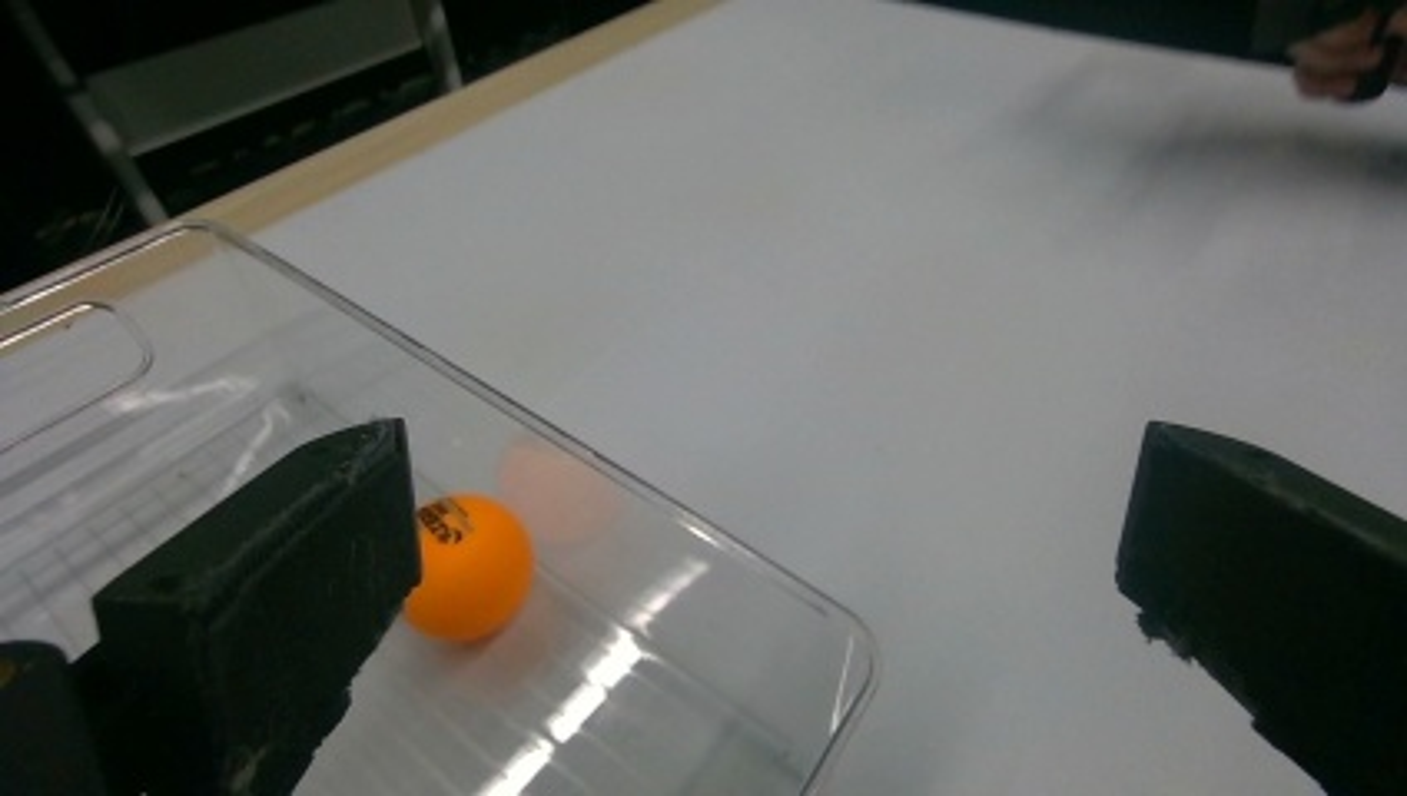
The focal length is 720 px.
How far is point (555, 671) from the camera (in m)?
0.21
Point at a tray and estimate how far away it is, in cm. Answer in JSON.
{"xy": [671, 678], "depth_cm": 20.8}
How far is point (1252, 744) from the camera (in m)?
0.19
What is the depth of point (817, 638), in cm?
14.2
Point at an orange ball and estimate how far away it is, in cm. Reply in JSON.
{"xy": [466, 598], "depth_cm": 19.3}
